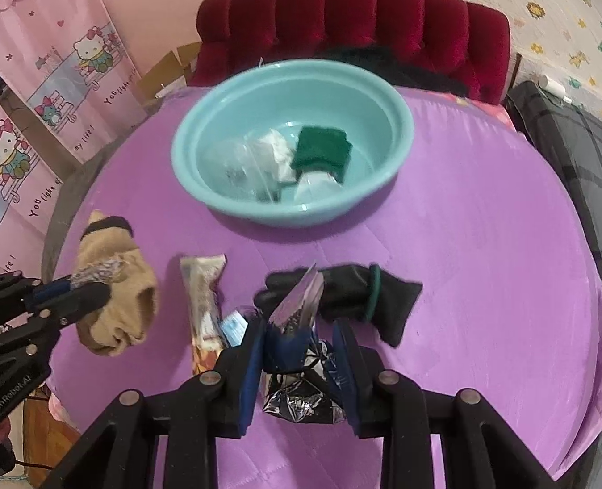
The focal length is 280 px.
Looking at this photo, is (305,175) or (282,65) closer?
(305,175)

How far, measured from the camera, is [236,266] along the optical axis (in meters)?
0.30

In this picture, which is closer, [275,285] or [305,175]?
[275,285]

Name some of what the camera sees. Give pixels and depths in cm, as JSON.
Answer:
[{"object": "green cloth", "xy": [320, 151], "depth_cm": 30.1}, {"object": "crumpled silver foil packet", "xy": [300, 405], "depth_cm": 10.7}, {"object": "long snack wrapper", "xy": [204, 298], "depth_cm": 25.7}, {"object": "teal basin", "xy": [233, 124], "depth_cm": 35.4}, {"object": "blue mask pack", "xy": [233, 329], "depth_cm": 22.4}, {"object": "black glove", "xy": [349, 294], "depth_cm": 23.3}]

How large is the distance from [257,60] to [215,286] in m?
0.97

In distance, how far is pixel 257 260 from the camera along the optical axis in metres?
0.30

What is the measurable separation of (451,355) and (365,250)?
0.14 m

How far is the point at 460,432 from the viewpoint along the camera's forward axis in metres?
0.05

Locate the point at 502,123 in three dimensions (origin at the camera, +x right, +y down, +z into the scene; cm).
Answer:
(35.8, -22.0, 35.7)

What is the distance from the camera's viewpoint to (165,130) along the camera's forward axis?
436mm

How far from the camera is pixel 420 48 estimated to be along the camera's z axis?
0.74 meters

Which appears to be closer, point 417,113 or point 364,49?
point 417,113

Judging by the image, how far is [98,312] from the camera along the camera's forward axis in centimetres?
13.3

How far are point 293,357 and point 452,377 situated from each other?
0.667ft

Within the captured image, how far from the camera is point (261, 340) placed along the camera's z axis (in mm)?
107

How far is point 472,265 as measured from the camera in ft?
0.86

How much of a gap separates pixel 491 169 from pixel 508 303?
19.7cm

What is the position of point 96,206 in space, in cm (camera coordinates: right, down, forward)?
(-35.1, -6.8, 37.5)
